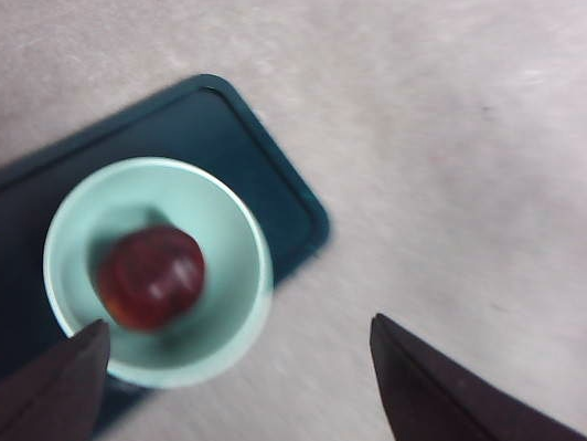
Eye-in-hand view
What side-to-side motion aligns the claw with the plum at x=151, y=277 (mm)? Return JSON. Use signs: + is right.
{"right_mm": -53}

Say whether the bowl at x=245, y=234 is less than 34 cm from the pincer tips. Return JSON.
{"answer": true}

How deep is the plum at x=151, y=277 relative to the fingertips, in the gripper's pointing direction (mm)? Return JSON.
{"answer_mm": 150}

